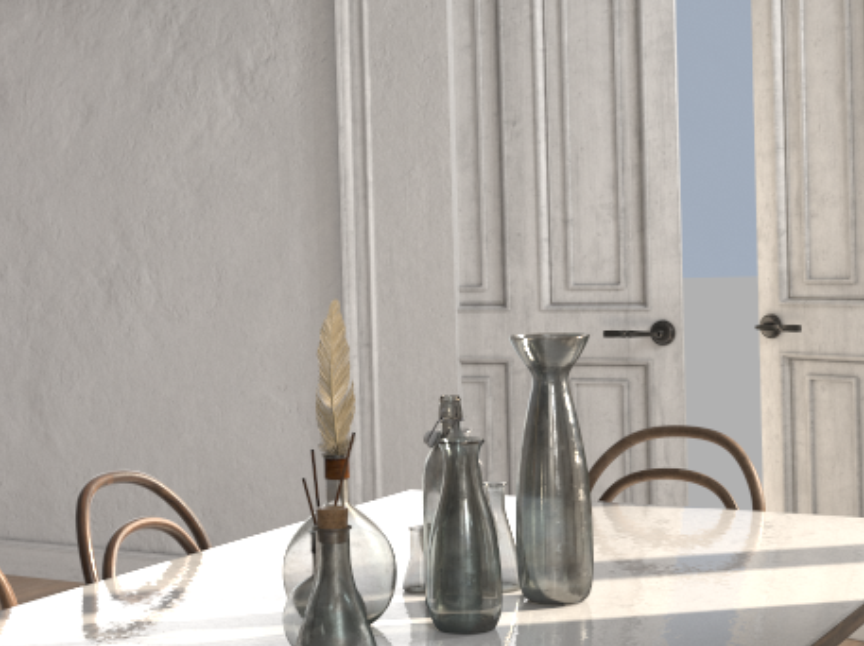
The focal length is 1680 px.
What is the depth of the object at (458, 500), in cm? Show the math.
Opposite edges: (447, 395), (464, 633)
True size ≈ 34.0 cm
Size in pixels = √((464 - 447)² + (633 - 395)²) = 239 px
Distance = focal length × true size / size in pixels = 1680 × 34.0 / 239 = 239.0 cm
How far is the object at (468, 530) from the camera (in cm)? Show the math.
Opposite edges: (459, 428), (458, 633)
True size ≈ 27.6 cm
Size in pixels = √((459 - 458)² + (633 - 428)²) = 205 px
Distance = focal length × true size / size in pixels = 1680 × 27.6 / 205 = 226.2 cm
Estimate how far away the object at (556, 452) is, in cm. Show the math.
Opposite edges: (550, 333), (557, 604)
True size ≈ 39.0 cm
Size in pixels = √((557 - 550)² + (604 - 333)²) = 271 px
Distance = focal length × true size / size in pixels = 1680 × 39.0 / 271 = 241.8 cm
